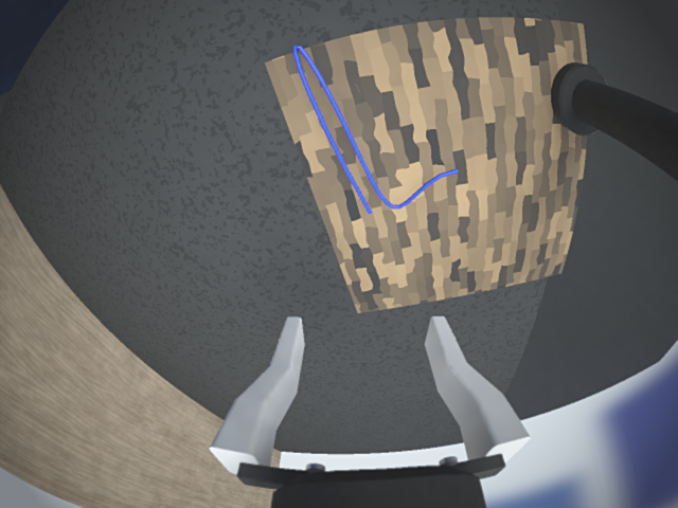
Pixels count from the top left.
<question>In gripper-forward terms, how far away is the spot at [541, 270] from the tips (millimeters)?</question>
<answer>Around 242 millimeters forward.</answer>
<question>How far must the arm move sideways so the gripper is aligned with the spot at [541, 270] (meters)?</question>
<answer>From here, 0.318 meters right.</answer>
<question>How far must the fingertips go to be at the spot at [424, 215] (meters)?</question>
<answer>0.251 meters from the fingertips.</answer>
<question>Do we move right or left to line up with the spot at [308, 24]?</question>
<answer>My answer: left.</answer>
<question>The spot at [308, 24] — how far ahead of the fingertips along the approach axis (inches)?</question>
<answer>Looks like 7.7 inches.</answer>
